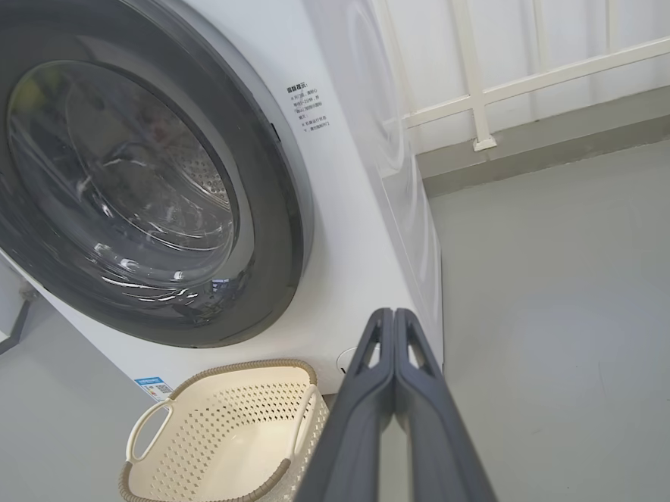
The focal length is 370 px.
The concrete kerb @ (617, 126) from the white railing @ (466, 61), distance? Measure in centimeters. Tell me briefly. The 3D distance between the concrete kerb @ (617, 126) and the white railing @ (466, 61) comes to 47.1 centimeters.
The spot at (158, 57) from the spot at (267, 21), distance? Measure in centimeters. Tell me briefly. The 3D distance between the spot at (158, 57) and the spot at (267, 21) comes to 10.3 centimeters.
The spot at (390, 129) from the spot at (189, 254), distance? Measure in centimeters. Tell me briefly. The 3D distance between the spot at (390, 129) and the spot at (189, 254) comes to 33.7 centimeters.
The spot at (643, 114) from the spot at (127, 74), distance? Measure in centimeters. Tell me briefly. The 3D distance between the spot at (643, 114) and the spot at (127, 74) comes to 123.5 centimeters.
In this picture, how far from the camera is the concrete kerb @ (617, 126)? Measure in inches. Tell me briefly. In camera coordinates, the concrete kerb @ (617, 126) has a depth of 37.8 inches.
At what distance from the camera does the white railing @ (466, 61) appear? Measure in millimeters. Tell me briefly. The camera is separated from the white railing @ (466, 61) by 962 millimeters.
